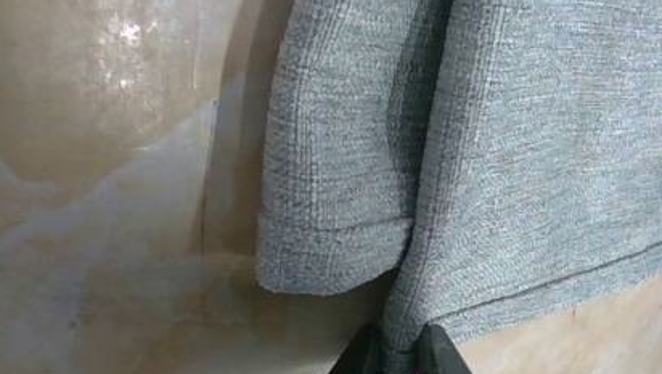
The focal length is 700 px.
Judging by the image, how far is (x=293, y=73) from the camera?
107 millimetres

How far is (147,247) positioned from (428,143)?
55 mm

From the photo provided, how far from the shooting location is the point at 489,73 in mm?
127

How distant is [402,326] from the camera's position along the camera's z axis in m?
0.142

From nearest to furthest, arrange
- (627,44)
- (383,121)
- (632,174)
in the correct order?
1. (383,121)
2. (627,44)
3. (632,174)

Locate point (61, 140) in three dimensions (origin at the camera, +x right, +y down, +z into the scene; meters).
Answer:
(-0.034, -0.006, 0.093)

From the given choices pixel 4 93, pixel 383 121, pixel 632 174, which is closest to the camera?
pixel 4 93

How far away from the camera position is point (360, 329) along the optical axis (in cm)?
14.1

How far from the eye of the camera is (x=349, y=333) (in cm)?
14.5

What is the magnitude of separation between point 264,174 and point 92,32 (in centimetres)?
3.4

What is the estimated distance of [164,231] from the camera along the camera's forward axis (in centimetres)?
10.7

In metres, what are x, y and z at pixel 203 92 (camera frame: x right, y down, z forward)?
(-0.018, -0.013, 0.103)

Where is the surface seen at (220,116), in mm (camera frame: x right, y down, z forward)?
(-16, -10, 106)

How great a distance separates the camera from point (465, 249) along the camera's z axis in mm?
144

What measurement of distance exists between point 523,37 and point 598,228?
0.079 metres

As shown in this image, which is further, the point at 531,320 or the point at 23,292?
the point at 531,320

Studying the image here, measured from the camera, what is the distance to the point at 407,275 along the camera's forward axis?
0.458 feet

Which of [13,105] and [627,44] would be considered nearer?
[13,105]

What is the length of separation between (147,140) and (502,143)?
0.072 metres

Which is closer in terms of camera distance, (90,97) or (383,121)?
(90,97)

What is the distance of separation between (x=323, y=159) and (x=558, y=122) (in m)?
0.067

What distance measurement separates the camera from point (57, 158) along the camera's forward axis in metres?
0.093

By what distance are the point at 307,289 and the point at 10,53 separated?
0.059m
